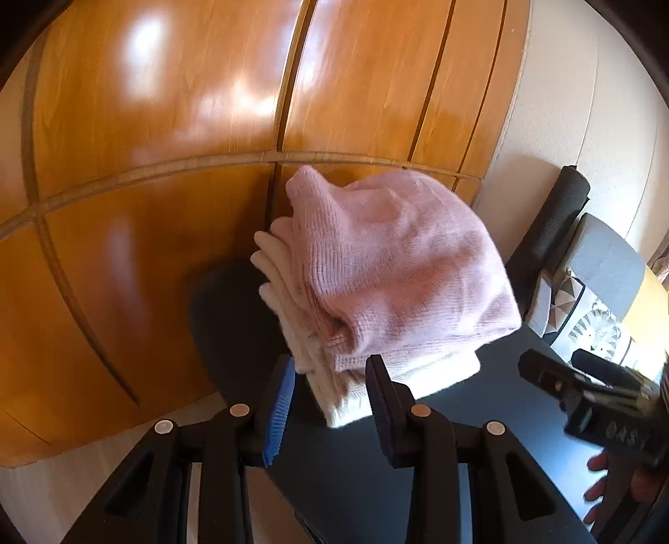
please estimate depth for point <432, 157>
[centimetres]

Around 64.1 centimetres.

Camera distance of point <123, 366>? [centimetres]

Around 40.2 centimetres.

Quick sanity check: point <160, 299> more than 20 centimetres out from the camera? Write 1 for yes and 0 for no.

1

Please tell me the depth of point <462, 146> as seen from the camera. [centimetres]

Around 69.6 centimetres.

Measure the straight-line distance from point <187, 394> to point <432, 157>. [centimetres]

Around 98.5 centimetres.

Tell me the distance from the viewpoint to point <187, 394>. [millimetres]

Around 607 millimetres.

